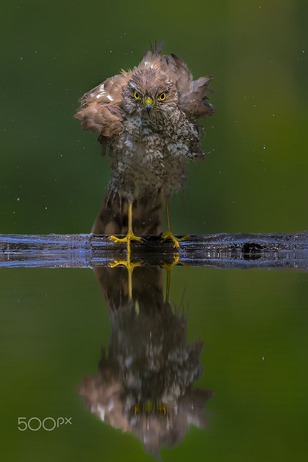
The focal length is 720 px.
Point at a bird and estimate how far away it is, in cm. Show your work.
Pixel: (147, 131)
Opposite edges: (129, 251), (162, 40)
Size in pixels = √((162 - 129)² + (251 - 40)²) = 214 px
Physical size ≈ 26.0 cm
Depth = focal length · physical size / size in pixels = 720 · 26.0 / 214 = 87.5 cm
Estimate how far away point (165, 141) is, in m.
0.865
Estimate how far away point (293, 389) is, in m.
0.483
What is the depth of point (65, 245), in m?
0.955
